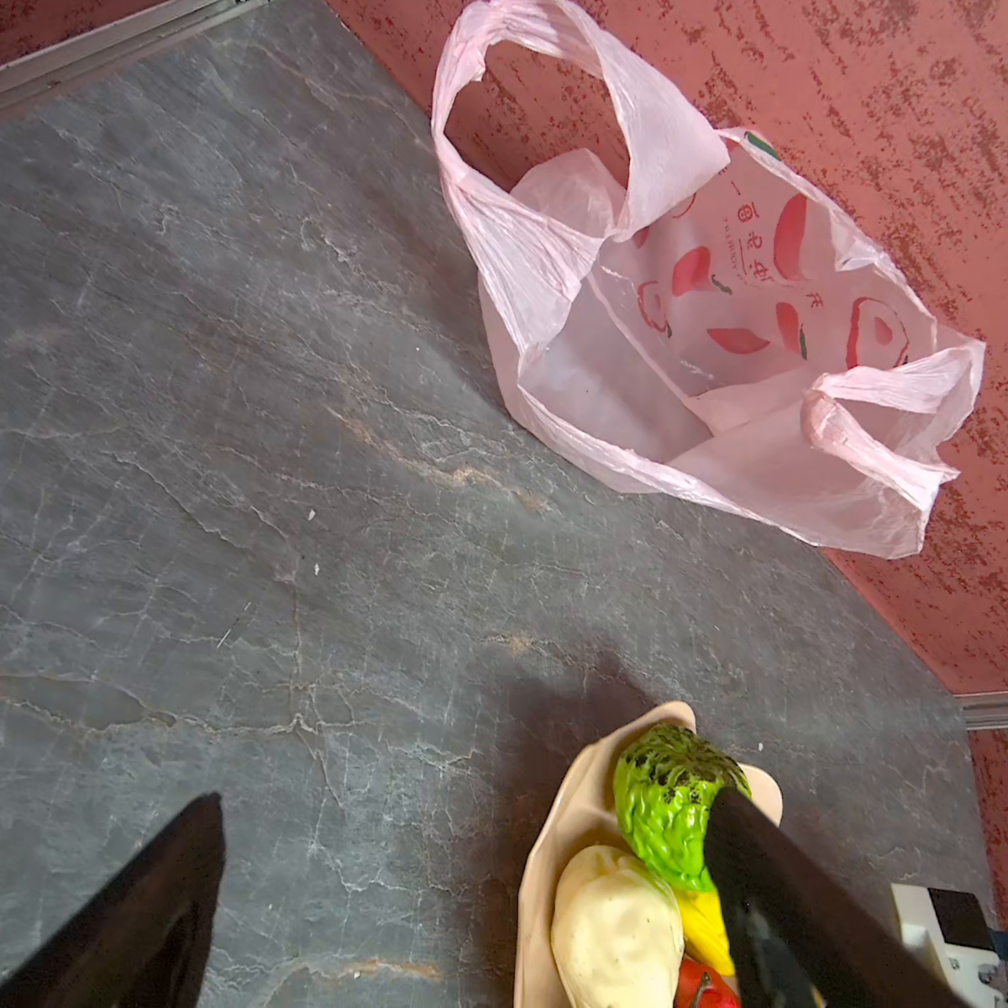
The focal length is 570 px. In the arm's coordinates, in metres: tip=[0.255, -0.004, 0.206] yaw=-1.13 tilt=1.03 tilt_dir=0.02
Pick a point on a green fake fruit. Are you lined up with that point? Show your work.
Green fake fruit: at (670, 774)
Where the gripper would land if lowered vertically: (194, 804)
Error right in the picture ≈ 0.206 m
Error up in the picture ≈ 0.010 m
Picture right, in the arm's axes = (cos(yaw), sin(yaw)) = (cos(-1.13), sin(-1.13)) = (0.427, -0.904)
Picture up, in the arm's axes = (-sin(yaw), cos(yaw)) = (0.904, 0.427)
Move = error right × picture right + error up × picture up = 0.206 × (0.427, -0.904) + 0.010 × (0.904, 0.427) = (0.097, -0.182) m
Goal = tip + move = (0.255, -0.004) + (0.097, -0.182) = (0.352, -0.186) m
Distance to move = √(0.097² + (-0.182)²) = 0.206 m
Lined up (within 0.02 m)? 0.206 ≥ 0.02, so no
